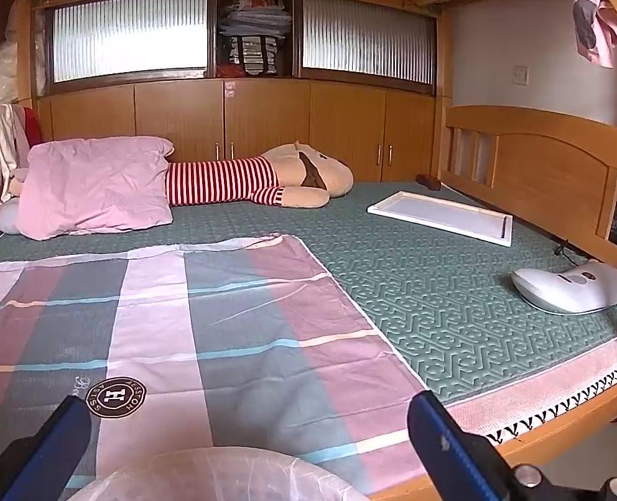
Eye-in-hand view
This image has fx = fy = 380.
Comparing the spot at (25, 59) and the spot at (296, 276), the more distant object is the spot at (25, 59).
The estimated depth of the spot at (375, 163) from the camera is 1829mm.
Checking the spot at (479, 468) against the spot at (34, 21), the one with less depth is the spot at (479, 468).
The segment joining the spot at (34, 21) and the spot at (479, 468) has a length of 1914mm.
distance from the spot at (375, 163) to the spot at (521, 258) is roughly 992mm
